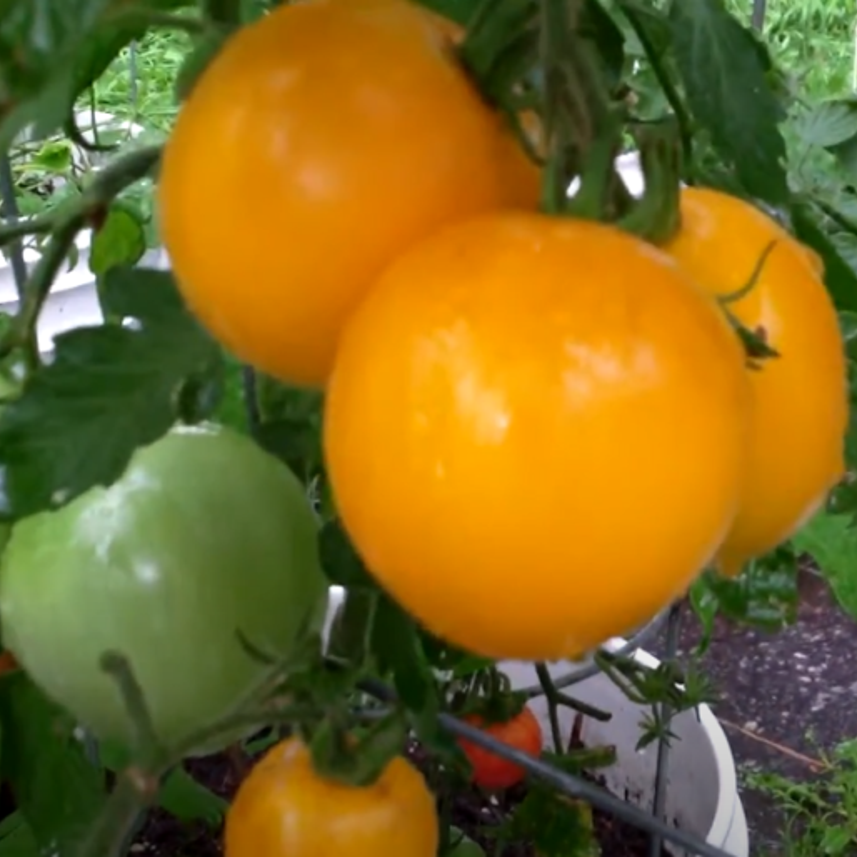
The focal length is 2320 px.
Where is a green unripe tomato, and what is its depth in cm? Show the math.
Position in the image: (165, 586)
Opposite edges: (25, 671), (305, 497)
Size in pixels = √((305 - 25)² + (671 - 497)²) = 330 px
Actual size ≈ 7.3 cm
Distance = focal length × actual size / size in pixels = 2320 × 7.3 / 330 = 51.3 cm
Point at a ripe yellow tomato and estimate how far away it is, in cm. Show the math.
Position in the image: (536, 434)
Opposite edges: (519, 656), (552, 219)
Size in pixels = √((552 - 519)² + (656 - 219)²) = 438 px
Actual size ≈ 7.4 cm
Distance = focal length × actual size / size in pixels = 2320 × 7.4 / 438 = 39.2 cm
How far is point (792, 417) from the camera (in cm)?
43.3
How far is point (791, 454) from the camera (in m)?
0.432
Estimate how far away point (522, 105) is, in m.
0.428
